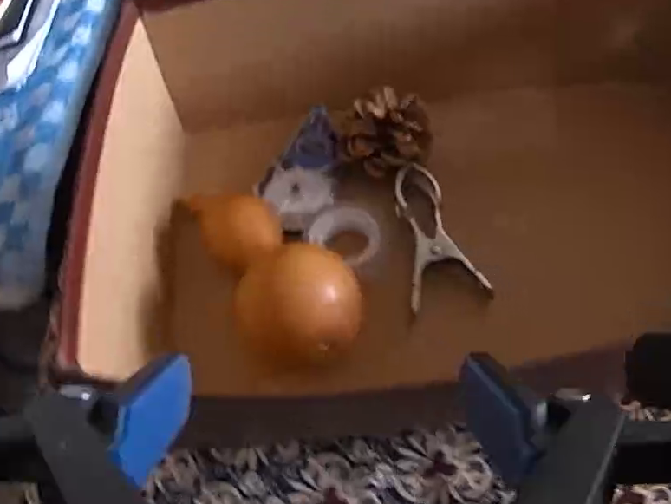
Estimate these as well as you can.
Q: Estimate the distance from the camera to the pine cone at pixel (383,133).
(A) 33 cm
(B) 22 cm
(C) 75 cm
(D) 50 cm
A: A
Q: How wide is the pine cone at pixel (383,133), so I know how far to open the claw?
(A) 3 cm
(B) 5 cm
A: B
